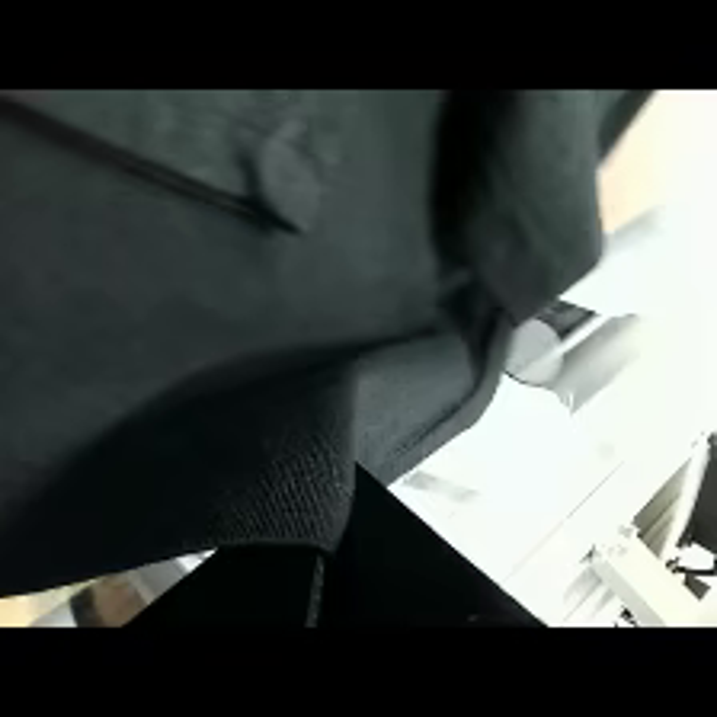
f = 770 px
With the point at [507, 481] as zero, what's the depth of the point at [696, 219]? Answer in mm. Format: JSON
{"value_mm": 58}
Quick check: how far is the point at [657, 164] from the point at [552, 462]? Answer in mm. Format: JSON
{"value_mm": 148}
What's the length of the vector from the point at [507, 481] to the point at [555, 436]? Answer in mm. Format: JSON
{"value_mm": 36}
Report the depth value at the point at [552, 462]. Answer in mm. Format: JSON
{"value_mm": 382}
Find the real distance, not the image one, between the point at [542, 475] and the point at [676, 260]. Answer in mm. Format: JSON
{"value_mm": 149}
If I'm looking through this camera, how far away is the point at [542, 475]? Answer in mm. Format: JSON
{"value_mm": 380}
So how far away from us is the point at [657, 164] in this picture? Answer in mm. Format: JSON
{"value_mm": 350}
